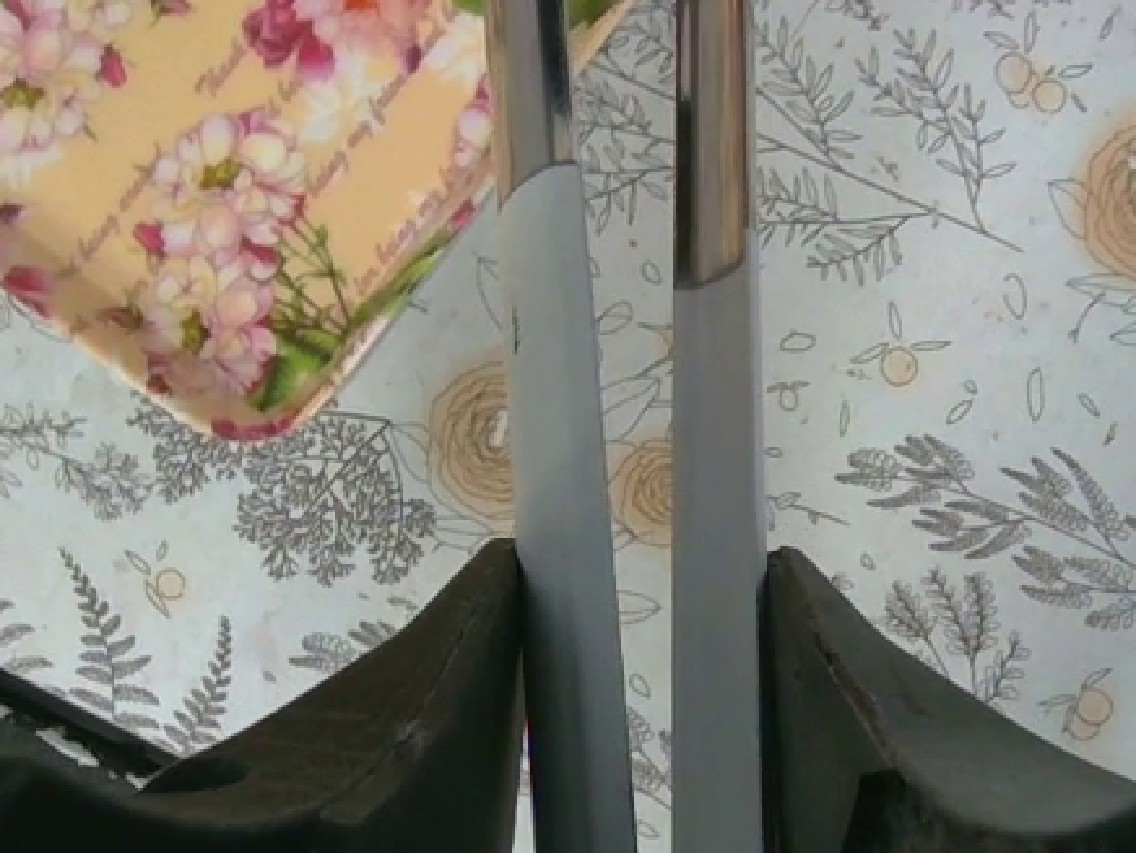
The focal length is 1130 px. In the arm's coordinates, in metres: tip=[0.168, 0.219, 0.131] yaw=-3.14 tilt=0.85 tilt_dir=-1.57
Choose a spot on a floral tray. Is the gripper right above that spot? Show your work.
Floral tray: pixel (102, 14)
Where the gripper would land: (646, 574)
Error right in the picture ≈ -0.130 m
Error up in the picture ≈ 0.116 m
Picture right, in the arm's axes = (cos(yaw), sin(yaw)) = (cos(-3.14), sin(-3.14)) = (-1.000, -0.002)
Picture up, in the arm's axes = (-sin(yaw), cos(yaw)) = (0.002, -1.000)
Move = error right · picture right + error up · picture up = -0.130 · (-1.000, -0.002) + 0.116 · (0.002, -1.000) = (0.130, -0.116) m
New position = tip + move = (0.168, 0.219) + (0.130, -0.116) = (0.298, 0.103) m
Length of the move = √(0.130² + (-0.116)²) = 0.174 m
Lined up (within 0.02 m)? 0.174 ≥ 0.02, so no
